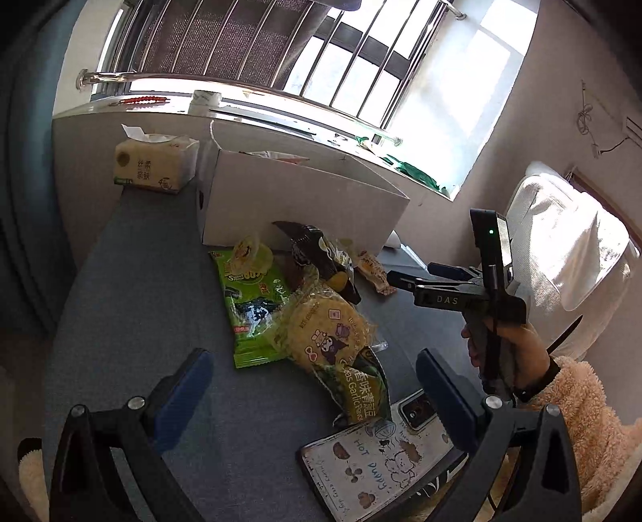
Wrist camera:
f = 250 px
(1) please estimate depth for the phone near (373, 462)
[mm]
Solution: 148 millimeters.
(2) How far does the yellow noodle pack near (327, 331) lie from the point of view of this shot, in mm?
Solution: 209 millimeters.
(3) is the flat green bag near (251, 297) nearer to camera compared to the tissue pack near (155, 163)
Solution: Yes.
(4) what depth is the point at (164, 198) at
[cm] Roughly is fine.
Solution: 32 centimeters.
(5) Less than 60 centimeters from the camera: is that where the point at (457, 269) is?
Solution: Yes.
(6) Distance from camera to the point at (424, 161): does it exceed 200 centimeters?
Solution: No.
